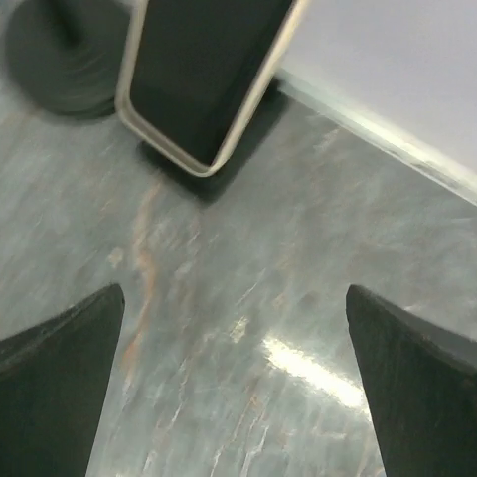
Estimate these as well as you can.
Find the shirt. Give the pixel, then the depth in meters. not in the image
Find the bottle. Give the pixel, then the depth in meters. no bottle visible
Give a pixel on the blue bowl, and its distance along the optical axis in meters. no blue bowl in view
Locate a phone stand and estimate the distance from the camera (meters). (53, 52), 0.28 m
